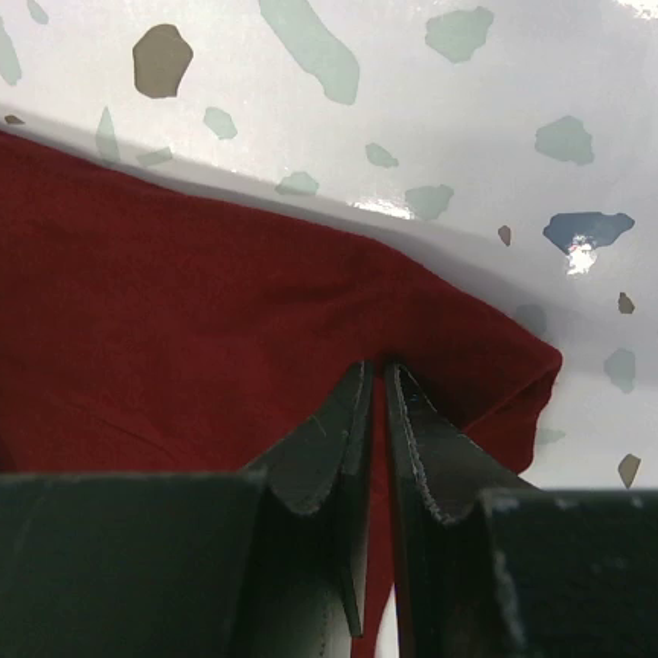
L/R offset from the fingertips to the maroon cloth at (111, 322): Left by 0.080 m
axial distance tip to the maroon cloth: 0.029 m
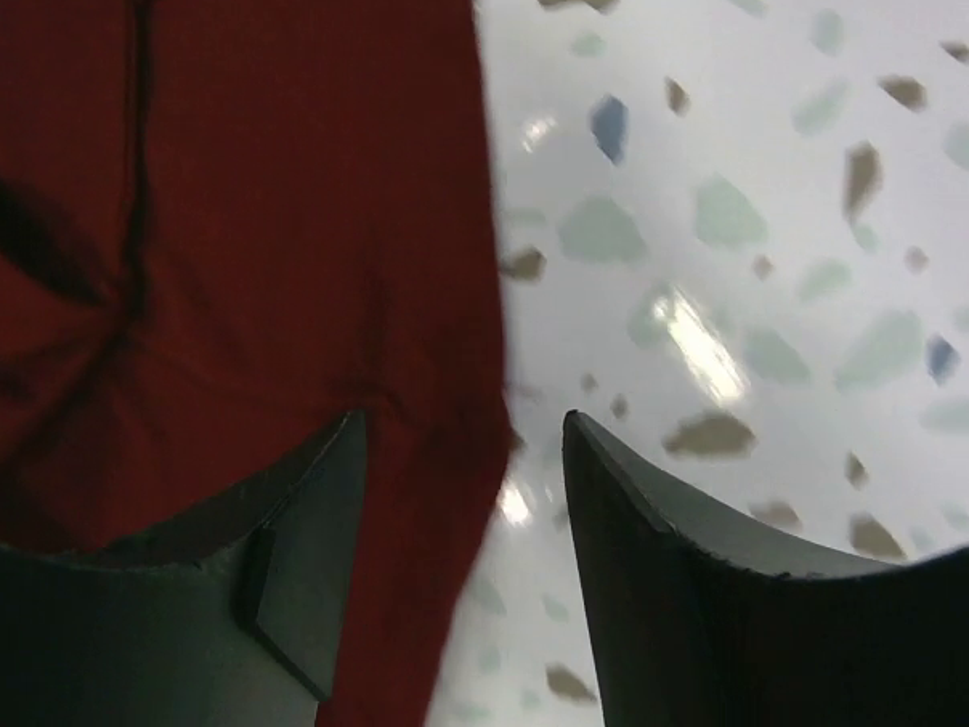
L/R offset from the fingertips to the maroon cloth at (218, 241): Left by 0.073 m
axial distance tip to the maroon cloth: 0.064 m
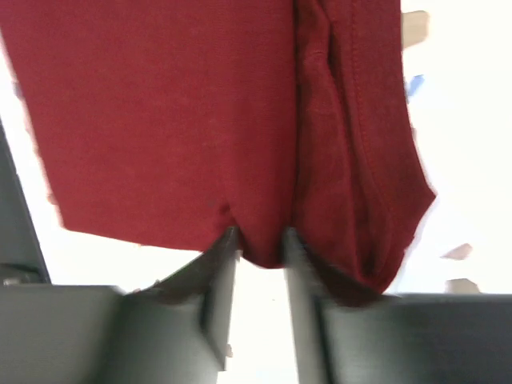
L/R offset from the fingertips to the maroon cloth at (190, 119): Left by 0.034 m
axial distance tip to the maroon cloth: 0.046 m
